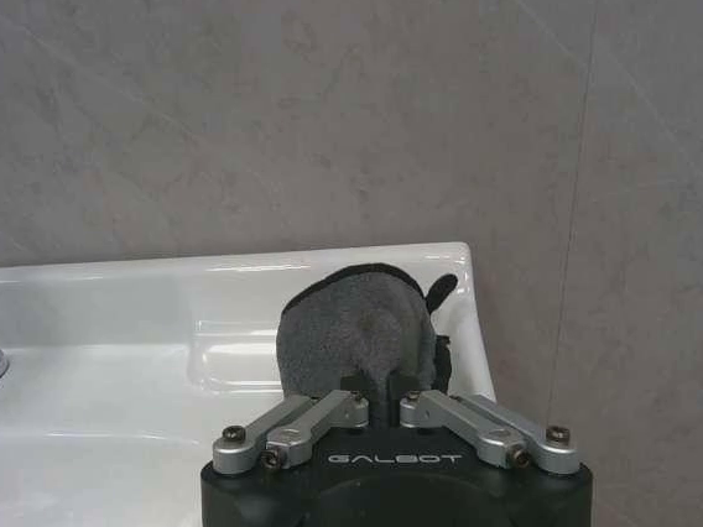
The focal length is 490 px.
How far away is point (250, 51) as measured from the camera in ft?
1.064

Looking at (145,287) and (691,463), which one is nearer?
(145,287)

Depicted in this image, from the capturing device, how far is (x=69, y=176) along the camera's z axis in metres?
0.374

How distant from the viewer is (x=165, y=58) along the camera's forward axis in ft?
1.081

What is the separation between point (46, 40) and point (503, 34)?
30.4 cm

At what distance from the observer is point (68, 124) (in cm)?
35.5

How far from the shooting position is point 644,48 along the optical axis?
0.310 meters

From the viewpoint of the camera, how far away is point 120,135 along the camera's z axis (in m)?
0.356

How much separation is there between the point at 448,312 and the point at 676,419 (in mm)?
298

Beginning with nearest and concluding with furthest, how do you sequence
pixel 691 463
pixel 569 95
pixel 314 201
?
pixel 569 95 → pixel 314 201 → pixel 691 463

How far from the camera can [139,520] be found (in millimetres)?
288

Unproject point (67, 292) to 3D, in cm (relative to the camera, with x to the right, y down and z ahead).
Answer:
(-23.0, 2.4, 39.0)

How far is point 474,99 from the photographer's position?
0.331 meters

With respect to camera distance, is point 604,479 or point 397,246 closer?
point 397,246

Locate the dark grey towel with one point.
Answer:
(357,327)

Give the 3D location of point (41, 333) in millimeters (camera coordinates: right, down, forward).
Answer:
(-263, 59, 407)

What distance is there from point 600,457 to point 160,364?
43.5 centimetres

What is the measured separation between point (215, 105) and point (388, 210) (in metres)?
0.145
